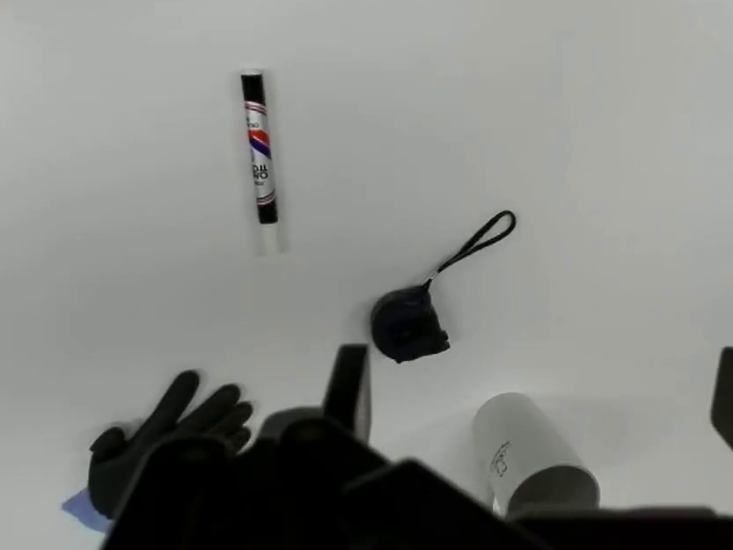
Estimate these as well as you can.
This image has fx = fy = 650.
Question: The mug — depth in mm? Return JSON.
Answer: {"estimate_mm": 548}

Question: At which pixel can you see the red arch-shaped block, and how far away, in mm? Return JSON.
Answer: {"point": null, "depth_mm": null}

